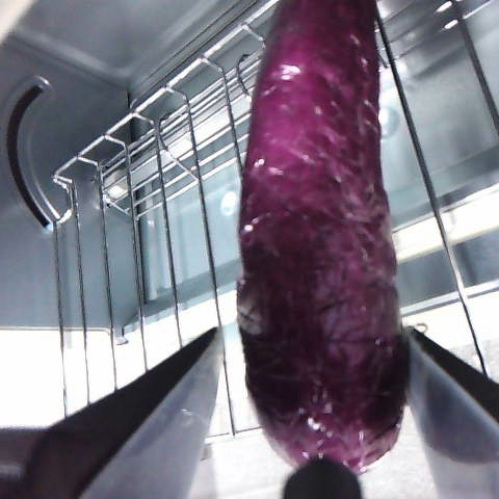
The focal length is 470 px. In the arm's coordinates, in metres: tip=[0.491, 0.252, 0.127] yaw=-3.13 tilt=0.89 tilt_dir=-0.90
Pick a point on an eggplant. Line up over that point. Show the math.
Eggplant: at (319, 260)
Spot straight below the gripper: (319, 360)
Offset right in the picture ~ 0.013 m
Offset up in the picture ~ 0.022 m
Picture right, in the arm's axes = (cos(yaw), sin(yaw)) = (cos(-3.13), sin(-3.13)) = (-1.000, -0.012)
Picture up, in the arm's axes = (-sin(yaw), cos(yaw)) = (0.012, -1.000)
Move = offset right * picture right + offset up * picture up = 0.013 * (-1.000, -0.012) + 0.022 * (0.012, -1.000) = (-0.013, -0.022) m
Goal = tip + move = (0.491, 0.252) + (-0.013, -0.022) = (0.478, 0.230) m
Length of the move = sqrt((-0.013)**2 + (-0.022)**2) = 0.026 m
Lined up already (within 0.02 m)? 0.026 >= 0.02, so no
